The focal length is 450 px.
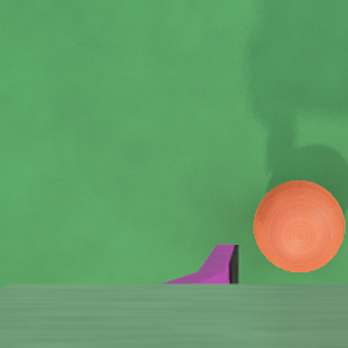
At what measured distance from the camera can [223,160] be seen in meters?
0.195

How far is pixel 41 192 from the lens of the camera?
21.7cm

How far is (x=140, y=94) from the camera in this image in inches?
7.91

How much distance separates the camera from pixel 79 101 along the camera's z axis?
8.19 inches

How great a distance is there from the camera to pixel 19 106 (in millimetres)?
215

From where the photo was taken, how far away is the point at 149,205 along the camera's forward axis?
0.674 ft

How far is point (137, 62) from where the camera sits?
0.655 feet
